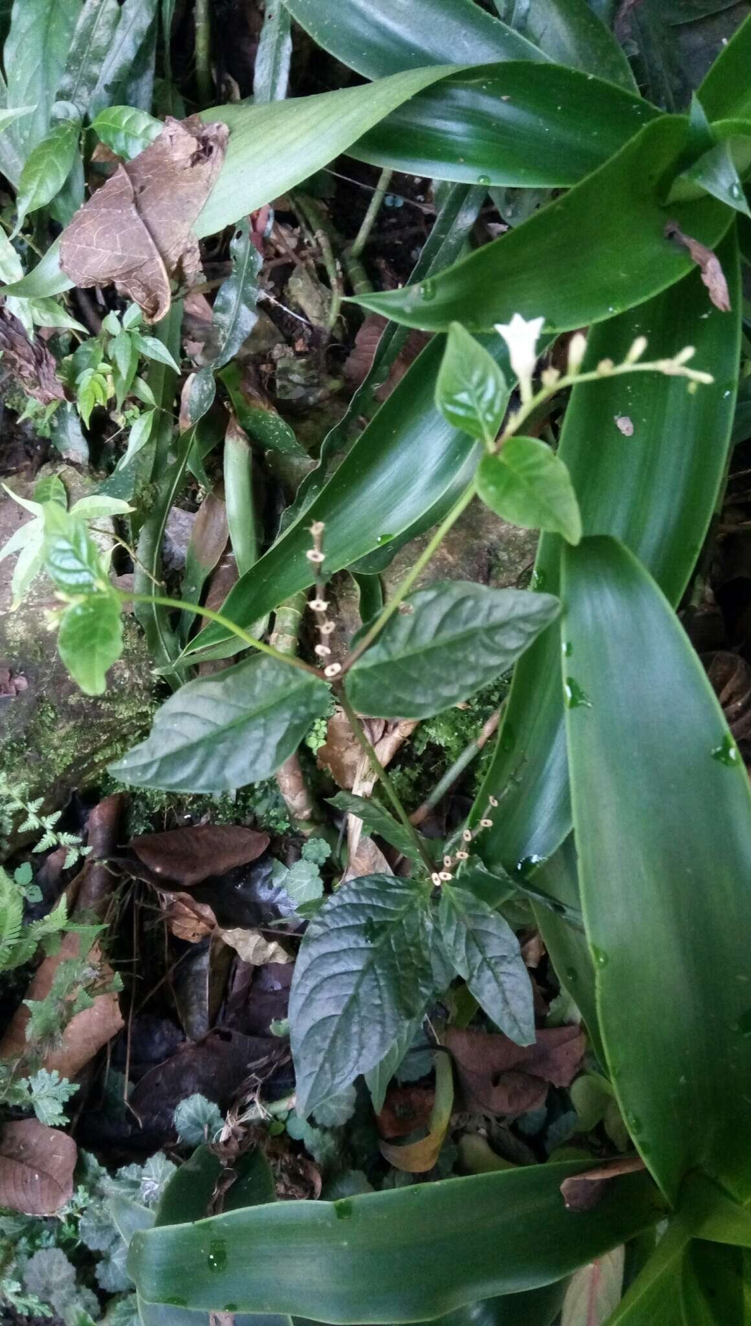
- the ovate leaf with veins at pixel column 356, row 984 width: 5.1 cm.
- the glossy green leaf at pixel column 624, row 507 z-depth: 36.0 cm.
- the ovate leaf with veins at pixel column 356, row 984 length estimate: 9.6 cm.
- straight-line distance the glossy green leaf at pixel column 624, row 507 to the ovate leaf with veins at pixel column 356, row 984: 20.8 cm.
